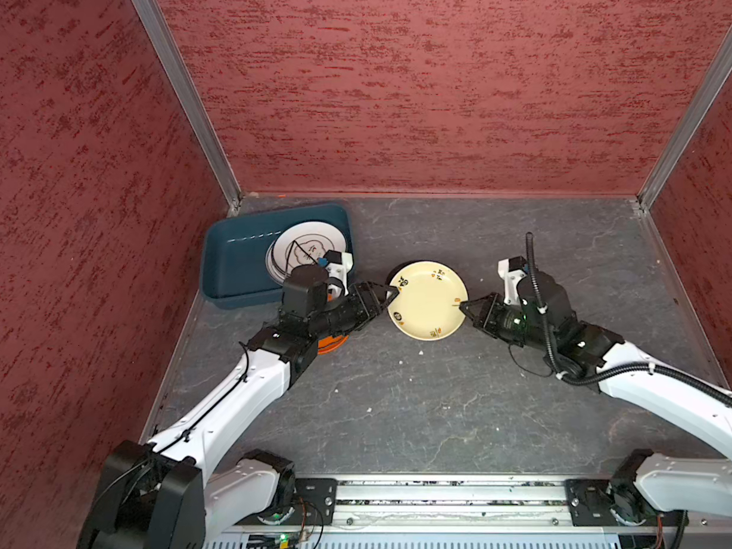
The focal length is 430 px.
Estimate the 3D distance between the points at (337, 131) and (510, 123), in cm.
44.4
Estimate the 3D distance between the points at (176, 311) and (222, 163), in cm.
41.3
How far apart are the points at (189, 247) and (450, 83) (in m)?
0.74
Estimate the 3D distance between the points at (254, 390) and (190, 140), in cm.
78.0
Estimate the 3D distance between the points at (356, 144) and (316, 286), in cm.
59.1
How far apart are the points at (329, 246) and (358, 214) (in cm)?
16.9
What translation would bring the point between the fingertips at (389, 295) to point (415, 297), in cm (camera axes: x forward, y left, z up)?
-0.5, -4.9, -0.2
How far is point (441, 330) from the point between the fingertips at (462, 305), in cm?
6.2
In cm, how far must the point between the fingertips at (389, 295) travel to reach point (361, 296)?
10.8
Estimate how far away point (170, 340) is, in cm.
97.4
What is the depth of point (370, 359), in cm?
92.9
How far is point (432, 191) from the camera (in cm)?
128.4
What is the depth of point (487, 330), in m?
0.71
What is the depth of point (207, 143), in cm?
111.1
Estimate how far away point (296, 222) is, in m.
1.12
